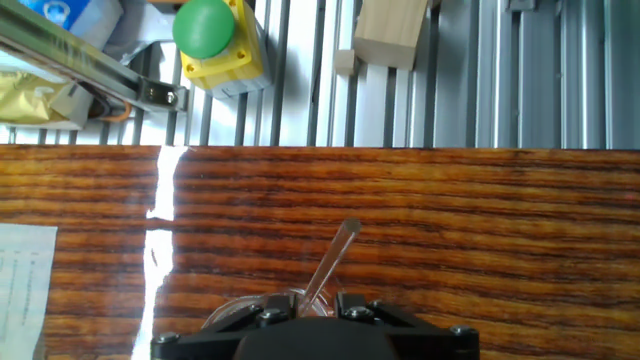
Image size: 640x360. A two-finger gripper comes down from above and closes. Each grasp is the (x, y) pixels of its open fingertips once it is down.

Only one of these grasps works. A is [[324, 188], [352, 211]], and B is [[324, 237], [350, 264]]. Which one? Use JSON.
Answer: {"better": "B", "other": "finger_hits_object"}

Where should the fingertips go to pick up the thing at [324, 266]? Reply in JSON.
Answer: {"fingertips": [[323, 239], [349, 265]]}

